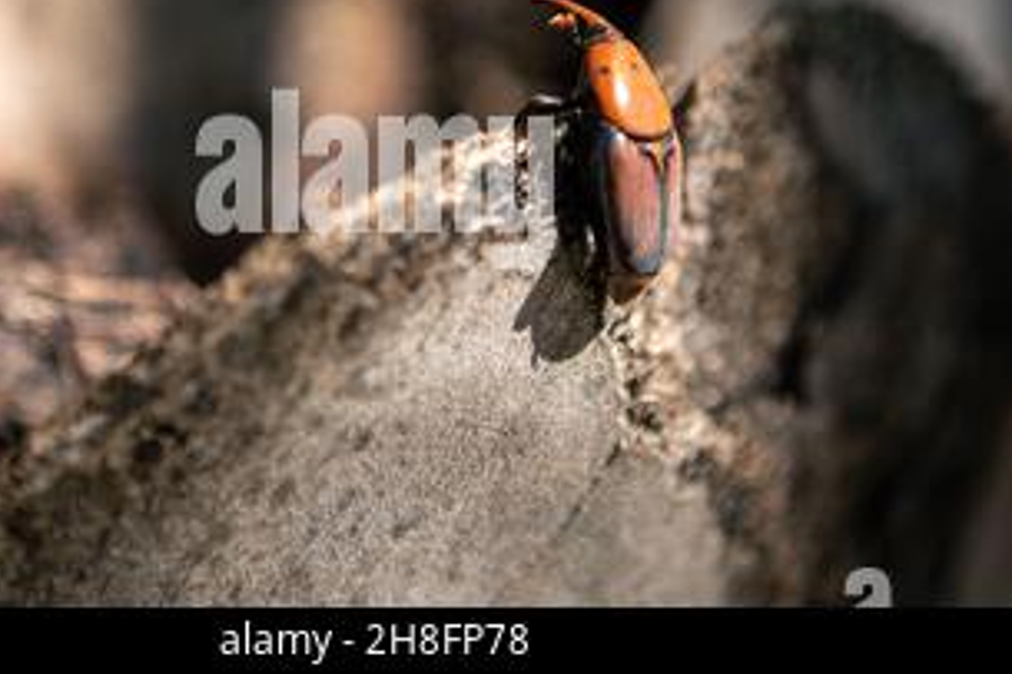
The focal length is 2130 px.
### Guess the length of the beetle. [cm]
3.2 cm.

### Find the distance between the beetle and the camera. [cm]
23.3 cm.

